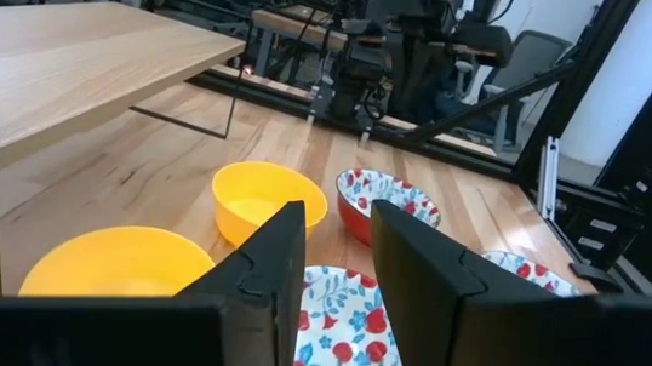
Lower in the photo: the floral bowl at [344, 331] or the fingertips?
the floral bowl at [344, 331]

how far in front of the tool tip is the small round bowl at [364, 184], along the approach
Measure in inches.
13.5 inches

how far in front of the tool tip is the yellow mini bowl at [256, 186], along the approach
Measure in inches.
12.2 inches

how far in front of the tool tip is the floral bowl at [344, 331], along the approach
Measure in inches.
5.4 inches

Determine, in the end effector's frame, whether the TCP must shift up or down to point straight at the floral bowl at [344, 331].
down

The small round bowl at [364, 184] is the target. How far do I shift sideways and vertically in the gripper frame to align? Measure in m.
right 0.060 meters; down 0.147 meters

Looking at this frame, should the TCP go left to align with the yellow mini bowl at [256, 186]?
yes

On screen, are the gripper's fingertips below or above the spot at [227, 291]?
above

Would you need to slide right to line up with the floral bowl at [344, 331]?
yes

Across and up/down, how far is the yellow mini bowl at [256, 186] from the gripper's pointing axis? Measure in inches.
left 2.6 inches; down 5.3 inches

